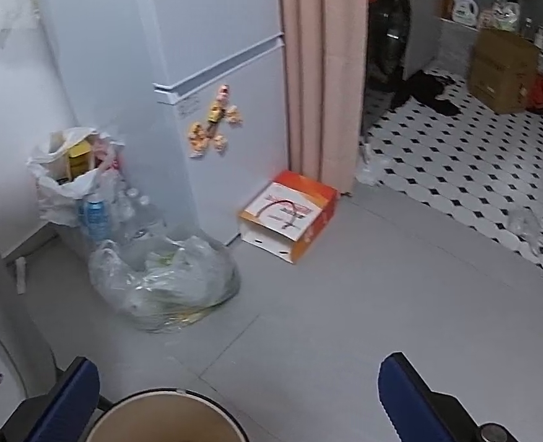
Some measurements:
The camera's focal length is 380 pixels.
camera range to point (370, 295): 106.6cm.
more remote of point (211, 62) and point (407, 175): Point (407, 175).
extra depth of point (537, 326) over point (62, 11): 16.8cm.
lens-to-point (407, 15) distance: 155.5cm.
